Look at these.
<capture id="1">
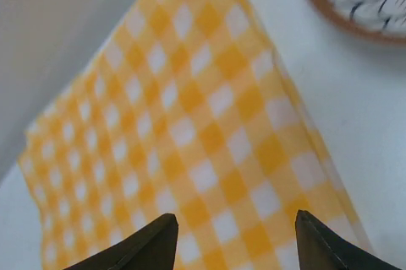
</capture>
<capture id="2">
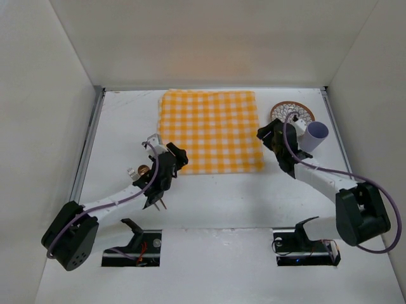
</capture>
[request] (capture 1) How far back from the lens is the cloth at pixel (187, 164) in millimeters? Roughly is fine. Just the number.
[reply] 322
